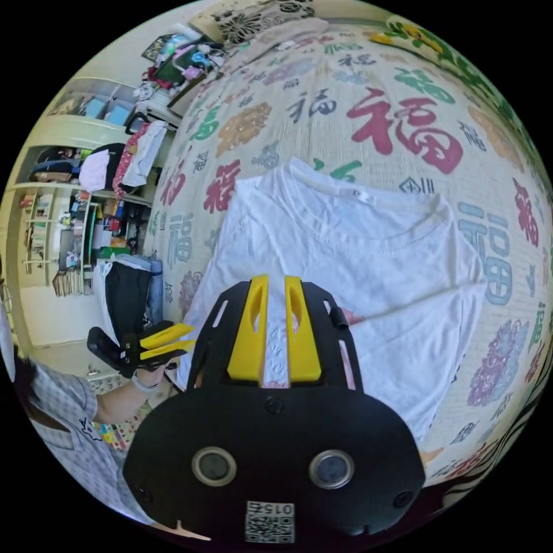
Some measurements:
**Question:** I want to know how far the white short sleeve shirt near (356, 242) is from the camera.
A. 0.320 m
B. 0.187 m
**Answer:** B

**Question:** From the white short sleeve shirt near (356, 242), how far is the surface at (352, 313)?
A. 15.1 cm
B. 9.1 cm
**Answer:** B

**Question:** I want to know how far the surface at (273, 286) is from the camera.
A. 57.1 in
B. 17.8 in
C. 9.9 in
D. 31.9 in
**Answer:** C

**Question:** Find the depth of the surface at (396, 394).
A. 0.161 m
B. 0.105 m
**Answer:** A

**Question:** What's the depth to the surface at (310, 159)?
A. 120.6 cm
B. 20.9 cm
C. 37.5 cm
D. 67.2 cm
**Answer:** B

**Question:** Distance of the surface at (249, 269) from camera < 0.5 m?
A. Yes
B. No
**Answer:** A

